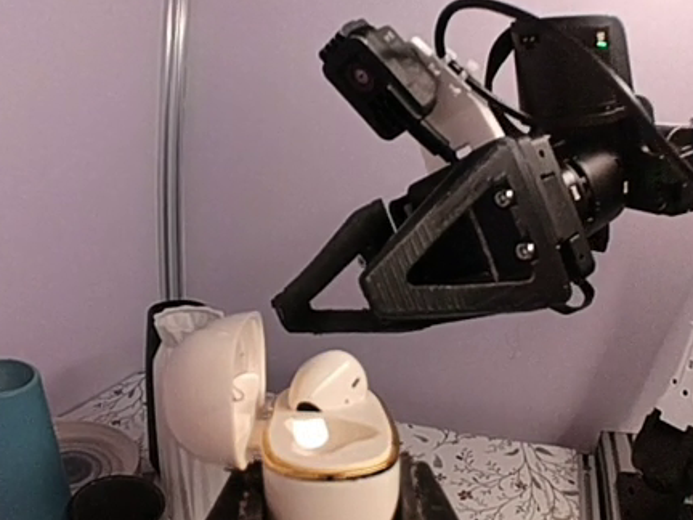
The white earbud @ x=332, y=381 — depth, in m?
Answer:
0.10 meters.
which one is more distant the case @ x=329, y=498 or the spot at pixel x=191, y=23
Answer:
The spot at pixel x=191, y=23.
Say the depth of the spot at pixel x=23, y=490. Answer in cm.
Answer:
38 centimeters.
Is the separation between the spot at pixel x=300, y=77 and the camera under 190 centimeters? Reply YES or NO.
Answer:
YES.
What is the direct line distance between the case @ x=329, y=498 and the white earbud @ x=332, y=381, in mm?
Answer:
29 millimeters.
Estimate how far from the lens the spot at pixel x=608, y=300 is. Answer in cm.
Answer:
70 centimeters.
